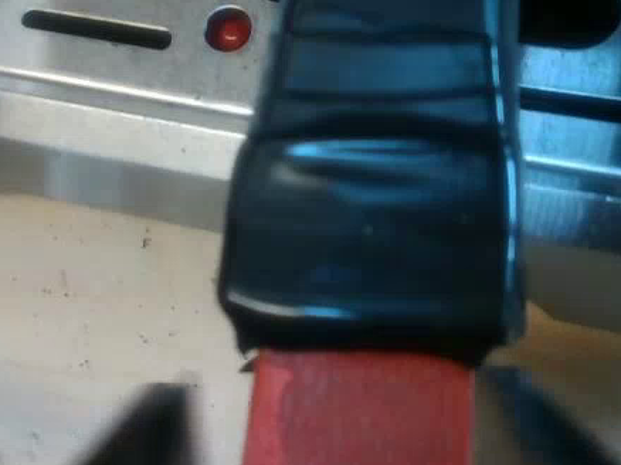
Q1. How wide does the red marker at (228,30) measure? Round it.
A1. Approx. 1 cm

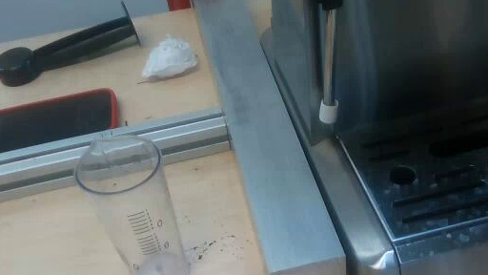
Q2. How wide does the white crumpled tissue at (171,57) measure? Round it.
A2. Approx. 5 cm

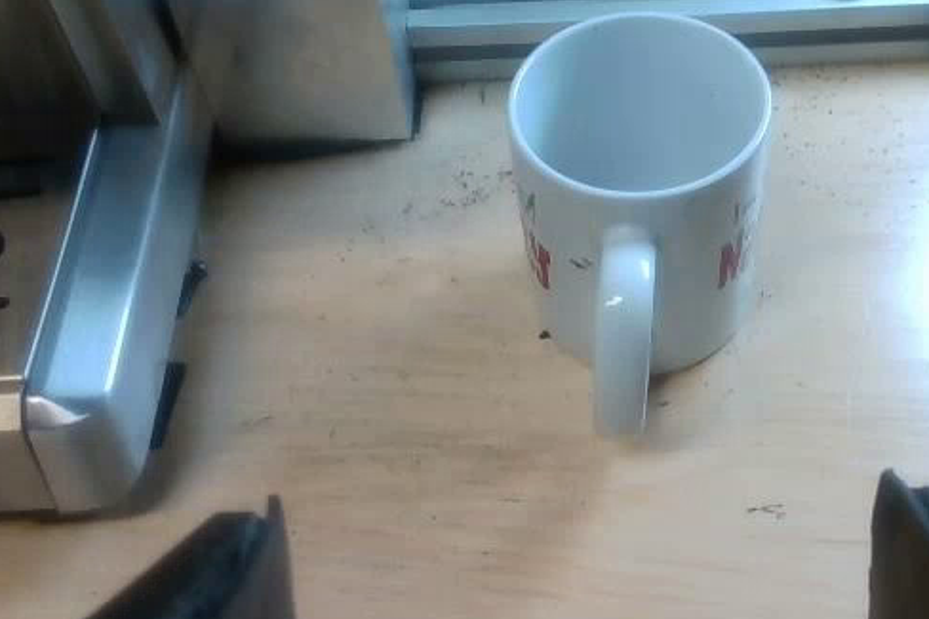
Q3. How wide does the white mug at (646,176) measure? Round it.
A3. Approx. 7 cm

